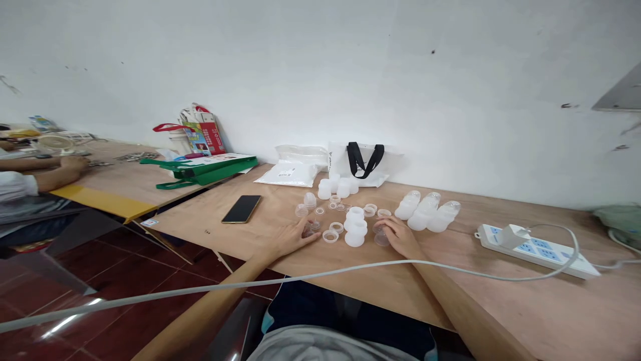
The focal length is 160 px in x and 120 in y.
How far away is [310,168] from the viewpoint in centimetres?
74.3

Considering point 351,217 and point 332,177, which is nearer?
point 351,217

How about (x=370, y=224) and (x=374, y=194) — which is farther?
(x=374, y=194)

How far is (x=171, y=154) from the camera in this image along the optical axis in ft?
2.62

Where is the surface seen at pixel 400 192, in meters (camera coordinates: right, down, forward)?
(0.343, 0.060, 0.726)

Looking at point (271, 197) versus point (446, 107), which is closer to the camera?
point (271, 197)

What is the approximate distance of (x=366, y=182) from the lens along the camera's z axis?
0.68m

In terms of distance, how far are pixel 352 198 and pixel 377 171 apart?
196 millimetres

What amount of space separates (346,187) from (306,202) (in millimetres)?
171

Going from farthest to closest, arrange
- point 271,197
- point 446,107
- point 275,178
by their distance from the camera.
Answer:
point 446,107, point 275,178, point 271,197

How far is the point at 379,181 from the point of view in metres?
0.70

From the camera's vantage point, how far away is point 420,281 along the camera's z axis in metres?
0.34

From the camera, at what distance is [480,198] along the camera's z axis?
0.66 meters

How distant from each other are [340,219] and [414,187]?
0.49 meters

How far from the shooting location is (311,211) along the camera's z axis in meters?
0.55

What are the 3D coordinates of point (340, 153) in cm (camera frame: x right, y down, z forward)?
(5.8, -14.1, 60.2)

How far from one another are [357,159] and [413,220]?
307 millimetres

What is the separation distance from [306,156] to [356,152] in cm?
33.3

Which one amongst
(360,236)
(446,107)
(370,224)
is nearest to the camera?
(360,236)

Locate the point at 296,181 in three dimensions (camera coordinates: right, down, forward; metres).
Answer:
(-0.121, -0.003, 0.669)

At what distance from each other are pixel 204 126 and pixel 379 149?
85.4cm

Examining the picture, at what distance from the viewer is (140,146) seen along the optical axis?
1206 mm

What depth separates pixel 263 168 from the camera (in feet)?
2.88
